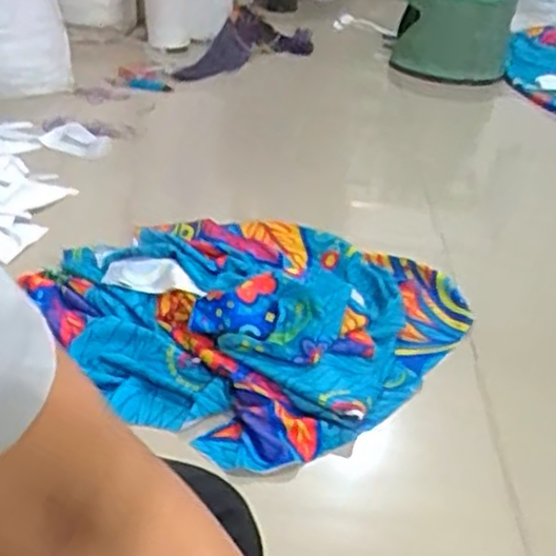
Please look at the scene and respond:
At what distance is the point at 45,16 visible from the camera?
1.521 m

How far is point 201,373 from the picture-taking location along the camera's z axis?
2.318ft

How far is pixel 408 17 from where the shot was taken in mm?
1765

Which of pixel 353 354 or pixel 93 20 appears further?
pixel 93 20

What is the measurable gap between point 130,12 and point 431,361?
1376 millimetres

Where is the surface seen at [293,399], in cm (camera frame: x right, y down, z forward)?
(1.4, 11.1, 67.8)

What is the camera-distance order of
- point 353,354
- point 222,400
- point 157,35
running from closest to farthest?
point 222,400 < point 353,354 < point 157,35

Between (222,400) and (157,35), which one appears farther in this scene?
(157,35)

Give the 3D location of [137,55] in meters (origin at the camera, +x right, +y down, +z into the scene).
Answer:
(-0.336, -0.517, 1.884)

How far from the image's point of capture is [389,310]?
0.819 meters

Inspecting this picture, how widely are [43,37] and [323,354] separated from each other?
1.065 metres

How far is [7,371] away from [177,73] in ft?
4.810

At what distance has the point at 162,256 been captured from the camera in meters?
0.820

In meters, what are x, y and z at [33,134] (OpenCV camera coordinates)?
(-0.402, -0.230, 1.273)

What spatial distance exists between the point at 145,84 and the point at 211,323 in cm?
100.4

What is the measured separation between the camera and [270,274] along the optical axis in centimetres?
80.3

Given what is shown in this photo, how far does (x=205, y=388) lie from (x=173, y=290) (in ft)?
0.439

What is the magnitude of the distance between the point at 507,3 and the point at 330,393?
1.244 metres

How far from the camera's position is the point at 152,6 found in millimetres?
2044

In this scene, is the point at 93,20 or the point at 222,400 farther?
the point at 93,20

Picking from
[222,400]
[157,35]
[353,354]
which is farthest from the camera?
[157,35]

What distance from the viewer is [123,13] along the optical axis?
72.94 inches

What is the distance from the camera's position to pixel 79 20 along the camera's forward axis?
184.6 centimetres
